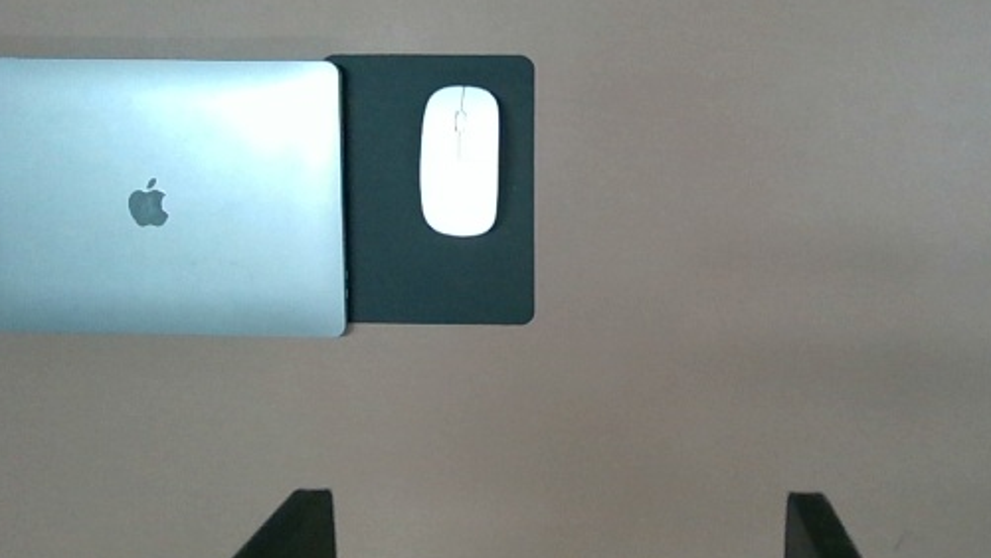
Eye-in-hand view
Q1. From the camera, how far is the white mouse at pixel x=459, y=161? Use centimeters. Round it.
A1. Roughly 58cm from the viewpoint.

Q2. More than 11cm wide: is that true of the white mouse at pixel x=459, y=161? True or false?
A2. false

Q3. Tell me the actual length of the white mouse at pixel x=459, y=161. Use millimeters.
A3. Probably 113mm.

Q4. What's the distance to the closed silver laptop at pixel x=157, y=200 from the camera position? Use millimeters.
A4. Roughly 583mm from the viewpoint.

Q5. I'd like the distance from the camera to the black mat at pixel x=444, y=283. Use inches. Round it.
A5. Its depth is about 24in.

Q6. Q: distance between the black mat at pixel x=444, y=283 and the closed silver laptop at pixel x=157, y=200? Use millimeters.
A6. The distance is about 227mm.

